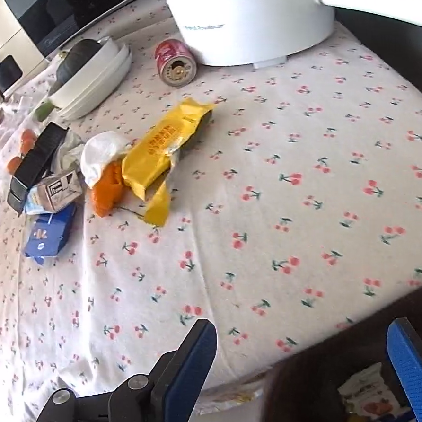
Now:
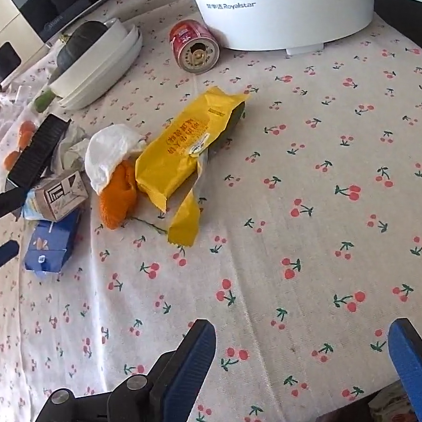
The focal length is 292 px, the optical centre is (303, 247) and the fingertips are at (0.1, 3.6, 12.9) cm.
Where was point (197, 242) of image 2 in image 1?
[167, 223]
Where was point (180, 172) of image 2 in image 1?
[157, 168]
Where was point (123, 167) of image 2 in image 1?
[112, 166]
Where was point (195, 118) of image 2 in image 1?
[171, 124]
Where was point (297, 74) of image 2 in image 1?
[260, 84]
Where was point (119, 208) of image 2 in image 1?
[107, 198]
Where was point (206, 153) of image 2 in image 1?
[178, 153]
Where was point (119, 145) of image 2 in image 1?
[110, 148]
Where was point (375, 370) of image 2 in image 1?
[306, 323]
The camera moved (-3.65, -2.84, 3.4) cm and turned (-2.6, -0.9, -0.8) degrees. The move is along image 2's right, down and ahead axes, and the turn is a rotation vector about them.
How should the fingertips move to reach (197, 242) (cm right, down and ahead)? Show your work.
In image 1: (167, 223)
Lens distortion: large, but it has little effect on this depth
Corrected for the turn = (167, 223) rotated by (2.6, 0.9, 0.8) degrees = (172, 208)
Parallax in y = 208 - 242 = -34 px
Pixels from centre = 208 - 247 = -39 px
Depth = (focal length · move down - pixels from centre · move ahead) / parallax = (292 · (-2.84) - (-39) · 3.4) / (-34) = (-829.28 - (-132.6)) / (-34) = -696.68 / (-34) = 20.5 cm
Right of the camera ≈ -7.8 cm
Down from the camera ≈ -0.4 cm
From the fingertips = (right, down, depth) - fingertips = (-7.8, -0.4, 20.5) - (0.1, 3.6, 12.9) = (-7.9, -4.0, 7.6) cm
If I closed now, would that point be between the fingertips? no
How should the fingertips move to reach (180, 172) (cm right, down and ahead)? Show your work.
In image 1: (157, 168)
Lens distortion: too large to triangulate
Depth ≈ 20.2 cm
Right of the camera ≈ -9.3 cm
Down from the camera ≈ -5.7 cm
From the fingertips = (right, down, depth) - fingertips = (-9.3, -5.7, 20.2) - (0.1, 3.6, 12.9) = (-9.4, -9.3, 7.3) cm
If I closed now, would that point be between the fingertips? no
